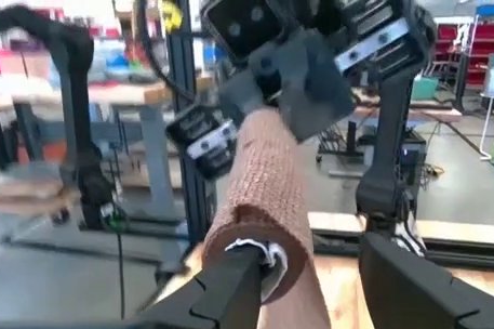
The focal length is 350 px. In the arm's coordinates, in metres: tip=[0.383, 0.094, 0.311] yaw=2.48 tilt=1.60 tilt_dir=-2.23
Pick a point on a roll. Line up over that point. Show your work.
Roll: pixel (262, 206)
Going straight down, the gripper lands at: (311, 251)
Gap right in the image ≈ -0.015 m
Gap up in the image ≈ -0.002 m
Image right, in the arm's axes = (cos(yaw), sin(yaw)) = (cos(2.48), sin(2.48)) = (-0.789, 0.614)
Image up, in the arm's axes = (-sin(yaw), cos(yaw)) = (-0.614, -0.789)
Move = gap right × image right + gap up × image up = -0.015 × (-0.789, 0.614) + (-0.002) × (-0.614, -0.789) = (0.013, -0.008) m
Goal = tip + move = (0.383, 0.094) + (0.013, -0.008) = (0.396, 0.086) m
Length of the move = √(0.013² + (-0.008)²) = 0.015 m
Lined up to begin with (within 0.02 m)? 0.015 < 0.02, so yes
